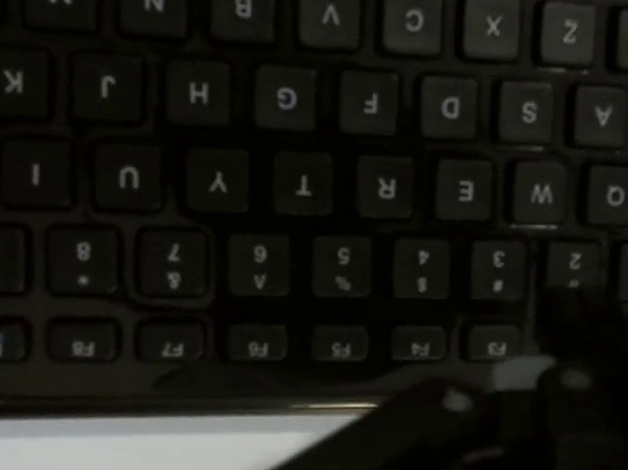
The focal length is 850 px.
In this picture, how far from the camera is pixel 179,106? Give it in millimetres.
191 mm
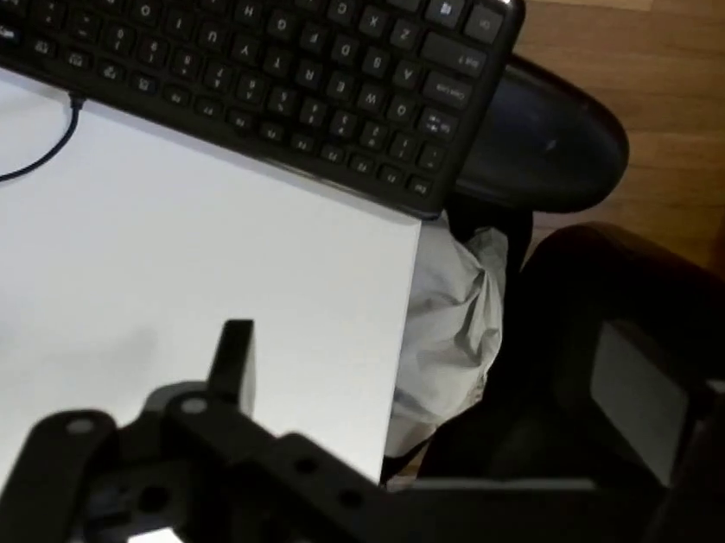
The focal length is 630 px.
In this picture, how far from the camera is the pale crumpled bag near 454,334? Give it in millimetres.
652 mm
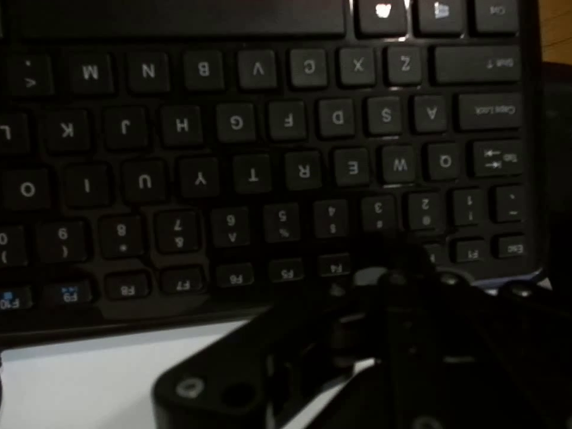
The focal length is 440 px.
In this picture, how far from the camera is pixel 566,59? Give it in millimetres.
949 mm
